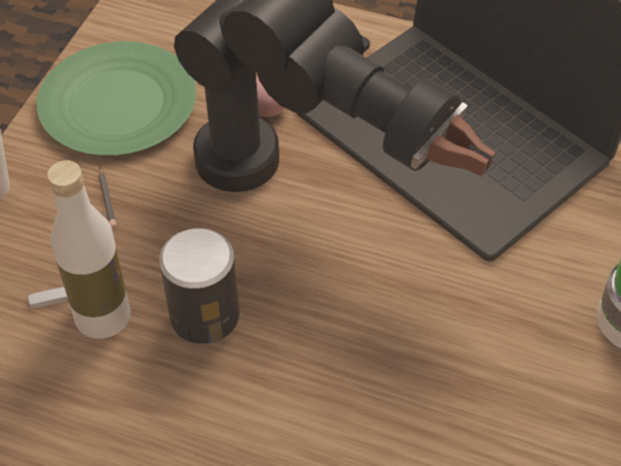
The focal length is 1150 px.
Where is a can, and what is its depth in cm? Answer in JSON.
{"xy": [200, 285], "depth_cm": 111.6}
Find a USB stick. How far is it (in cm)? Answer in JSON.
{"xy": [48, 297], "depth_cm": 122.8}
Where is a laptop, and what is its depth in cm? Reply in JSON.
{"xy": [516, 107], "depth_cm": 139.1}
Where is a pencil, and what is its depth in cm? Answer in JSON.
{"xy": [107, 199], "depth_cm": 131.4}
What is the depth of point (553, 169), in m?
1.329
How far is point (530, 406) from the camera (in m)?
1.153
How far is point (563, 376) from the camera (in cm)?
117.4
